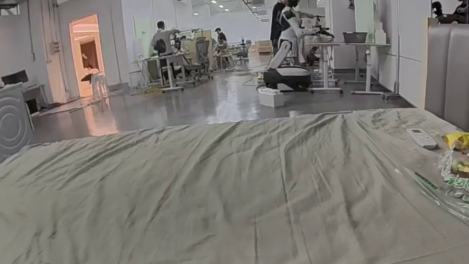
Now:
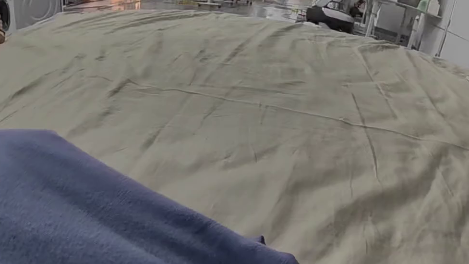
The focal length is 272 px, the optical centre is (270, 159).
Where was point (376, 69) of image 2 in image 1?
[296, 177]
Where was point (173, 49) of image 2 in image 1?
[108, 214]
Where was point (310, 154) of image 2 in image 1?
out of view
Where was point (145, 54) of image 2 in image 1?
[86, 225]
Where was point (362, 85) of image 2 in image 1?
[271, 217]
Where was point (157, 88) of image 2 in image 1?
out of view
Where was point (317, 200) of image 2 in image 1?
out of view
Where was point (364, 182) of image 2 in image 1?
out of view
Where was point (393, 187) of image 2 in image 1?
out of view
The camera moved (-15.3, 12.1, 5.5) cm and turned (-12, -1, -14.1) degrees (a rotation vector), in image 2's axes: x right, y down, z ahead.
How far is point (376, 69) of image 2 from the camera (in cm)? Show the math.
Match in image 1: (296, 177)
Lens distortion: too large to triangulate
Depth ≈ 52.4 cm
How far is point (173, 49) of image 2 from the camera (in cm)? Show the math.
Match in image 1: (108, 214)
Lens distortion: too large to triangulate
Depth ≈ 44.4 cm
